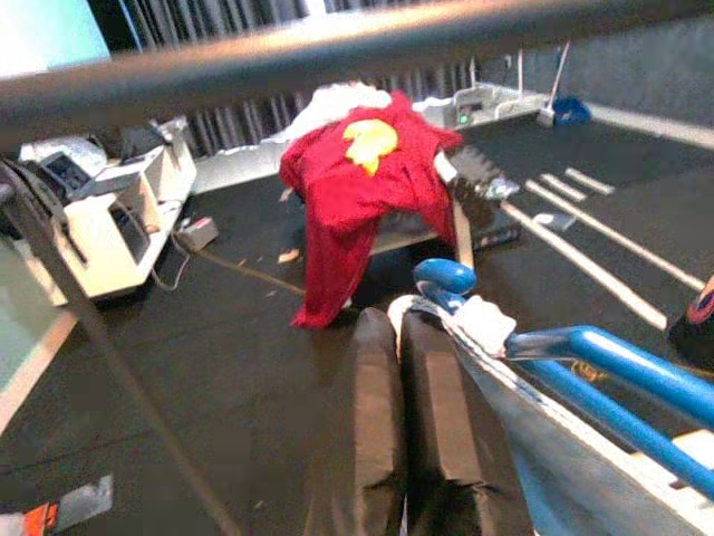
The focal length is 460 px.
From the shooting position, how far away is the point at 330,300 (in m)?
1.407

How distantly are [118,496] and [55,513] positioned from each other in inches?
5.62

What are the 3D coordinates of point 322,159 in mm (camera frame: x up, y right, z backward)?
(352, -122, -1427)

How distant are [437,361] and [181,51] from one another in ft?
0.331

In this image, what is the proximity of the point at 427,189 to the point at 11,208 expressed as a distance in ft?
3.309

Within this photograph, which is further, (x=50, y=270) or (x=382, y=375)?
(x=50, y=270)

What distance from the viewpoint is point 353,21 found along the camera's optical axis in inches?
4.89

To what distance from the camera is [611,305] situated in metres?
1.324

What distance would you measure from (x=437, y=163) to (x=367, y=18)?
46.76 inches

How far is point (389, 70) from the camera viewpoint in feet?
0.428

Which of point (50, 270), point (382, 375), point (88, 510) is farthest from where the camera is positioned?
point (88, 510)

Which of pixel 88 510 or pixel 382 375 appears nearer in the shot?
pixel 382 375

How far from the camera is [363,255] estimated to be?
4.254 ft

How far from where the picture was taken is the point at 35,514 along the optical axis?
42.13 inches

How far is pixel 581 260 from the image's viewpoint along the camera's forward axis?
4.985ft

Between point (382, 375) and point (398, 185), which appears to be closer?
point (382, 375)

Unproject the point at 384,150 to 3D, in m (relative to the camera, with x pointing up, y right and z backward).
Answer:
(0.371, 0.070, -1.394)

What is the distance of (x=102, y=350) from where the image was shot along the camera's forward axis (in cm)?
48.6

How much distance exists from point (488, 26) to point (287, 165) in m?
1.628

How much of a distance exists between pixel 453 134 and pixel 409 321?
152.1 centimetres

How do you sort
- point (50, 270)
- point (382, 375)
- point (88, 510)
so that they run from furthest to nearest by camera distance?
point (88, 510) > point (50, 270) > point (382, 375)

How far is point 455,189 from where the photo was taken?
1.195 meters

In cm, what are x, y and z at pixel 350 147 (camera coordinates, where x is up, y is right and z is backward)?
(38.4, -3.4, -141.7)
